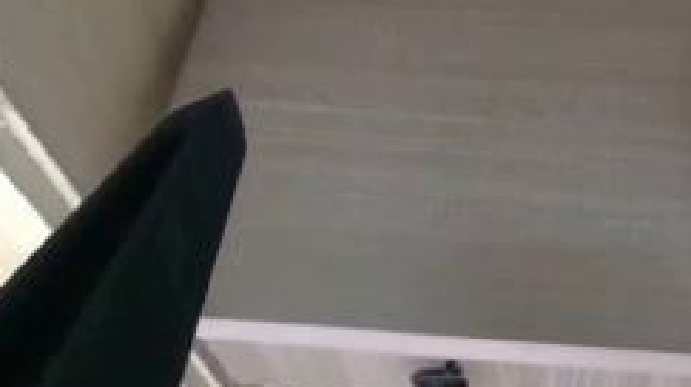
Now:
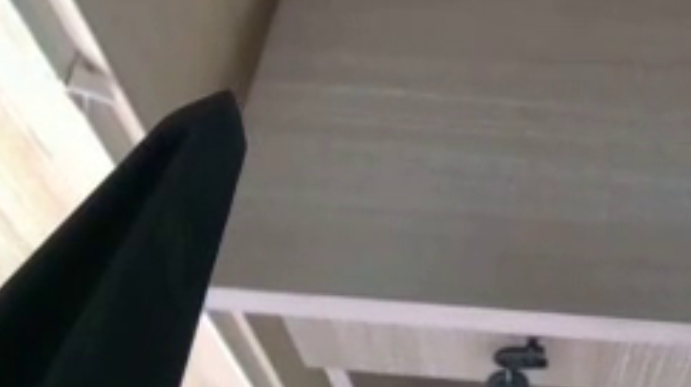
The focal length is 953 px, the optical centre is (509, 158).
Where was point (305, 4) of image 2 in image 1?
[230, 16]
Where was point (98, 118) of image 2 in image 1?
out of view
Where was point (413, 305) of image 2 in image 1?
[323, 330]
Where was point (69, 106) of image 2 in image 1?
out of view
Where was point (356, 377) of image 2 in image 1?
out of view
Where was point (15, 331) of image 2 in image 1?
on the gripper
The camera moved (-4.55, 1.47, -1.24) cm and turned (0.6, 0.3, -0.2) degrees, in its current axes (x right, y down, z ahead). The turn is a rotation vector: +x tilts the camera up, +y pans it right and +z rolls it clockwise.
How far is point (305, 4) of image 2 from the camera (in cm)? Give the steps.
Same point in image 1: (230, 16)
Lens distortion: small
Without the rotation = (230, 16) rotated by (-0.6, -0.3, 0.2) degrees = (225, 25)
Shift in x = 225 − 305 = -80 px
Pixels from centre = 225 − 509 = -284 px
Depth = (focal length × move right − pixels from centre × move ahead) ÷ shift = (953 × (-4.55) − (-284) × (-1.24)) ÷ (-80) = (-4336.15 − 352.16) ÷ (-80) = -4688.31 ÷ (-80) = 58.6 cm
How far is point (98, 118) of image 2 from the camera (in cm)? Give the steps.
Same point in image 1: out of view, so can't triangulate
Depth by eye ≈ 44.5 cm
